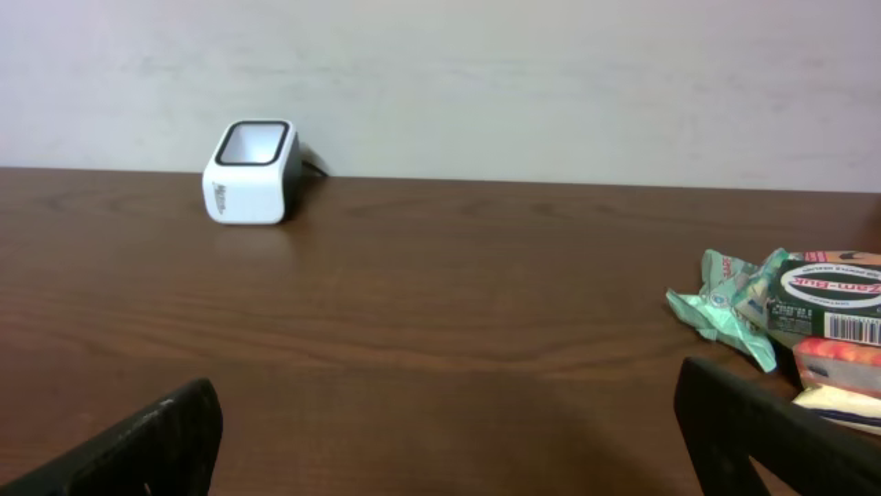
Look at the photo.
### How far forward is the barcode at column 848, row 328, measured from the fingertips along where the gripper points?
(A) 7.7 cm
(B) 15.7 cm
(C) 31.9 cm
(B) 15.7 cm

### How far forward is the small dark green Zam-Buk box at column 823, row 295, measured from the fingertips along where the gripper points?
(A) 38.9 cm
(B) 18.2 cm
(B) 18.2 cm

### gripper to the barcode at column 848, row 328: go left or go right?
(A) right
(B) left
(A) right

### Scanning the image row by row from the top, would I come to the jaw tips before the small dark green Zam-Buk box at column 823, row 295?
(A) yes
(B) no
(B) no

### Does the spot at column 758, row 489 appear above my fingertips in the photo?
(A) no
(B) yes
(A) no

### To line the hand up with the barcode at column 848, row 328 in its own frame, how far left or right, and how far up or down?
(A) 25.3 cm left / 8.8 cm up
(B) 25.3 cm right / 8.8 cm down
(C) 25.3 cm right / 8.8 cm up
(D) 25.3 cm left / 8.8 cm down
(B) 25.3 cm right / 8.8 cm down

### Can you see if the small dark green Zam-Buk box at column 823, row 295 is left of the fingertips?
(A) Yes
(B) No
(B) No

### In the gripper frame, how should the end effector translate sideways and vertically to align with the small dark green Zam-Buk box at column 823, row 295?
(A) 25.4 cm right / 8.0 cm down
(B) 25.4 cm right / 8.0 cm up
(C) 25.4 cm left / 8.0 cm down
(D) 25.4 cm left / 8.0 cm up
(A) 25.4 cm right / 8.0 cm down

